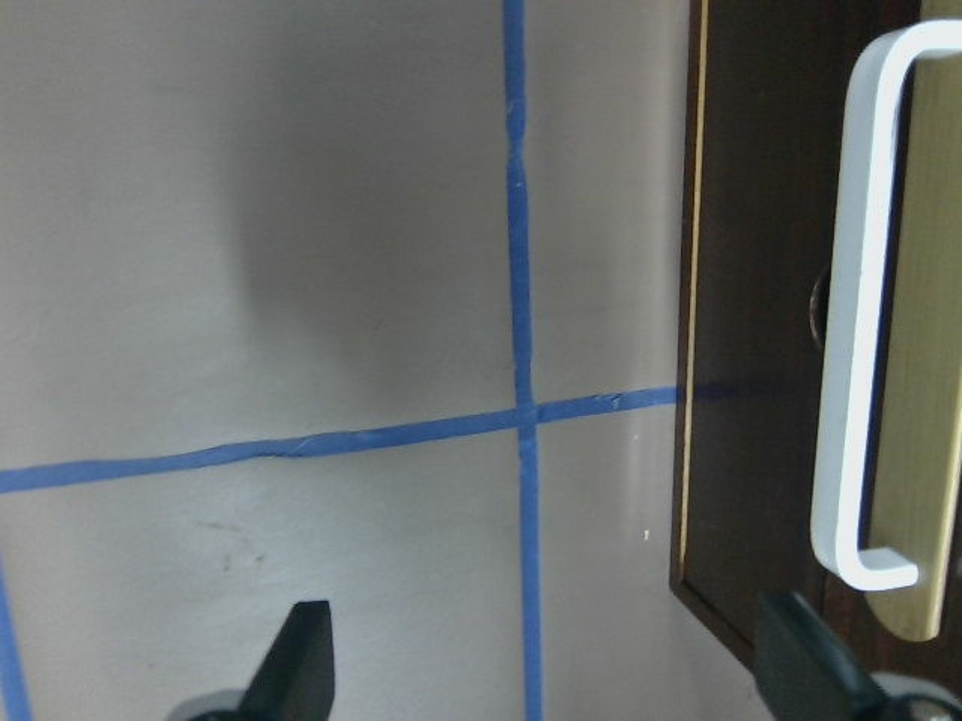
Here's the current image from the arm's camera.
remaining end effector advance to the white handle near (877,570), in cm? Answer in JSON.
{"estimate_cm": 5.7}
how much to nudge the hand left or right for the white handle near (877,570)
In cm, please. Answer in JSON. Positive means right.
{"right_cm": 11.0}
